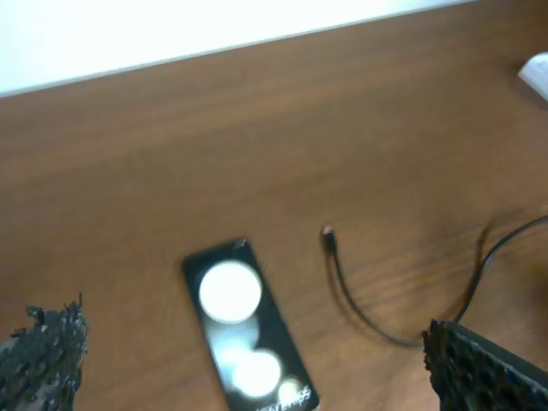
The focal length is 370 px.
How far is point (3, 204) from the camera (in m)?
0.38
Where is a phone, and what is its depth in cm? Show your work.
Pixel: (266, 383)
Edges: (209, 348), (283, 321)
Size in the image = √((283 − 209)² + (348 − 321)²) = 79 px
Real size ≈ 6.8 cm
Depth = focal length × real size / size in the image = 370 × 6.8 / 79 = 31.8 cm
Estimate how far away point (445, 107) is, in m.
0.51
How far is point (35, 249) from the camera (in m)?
0.36
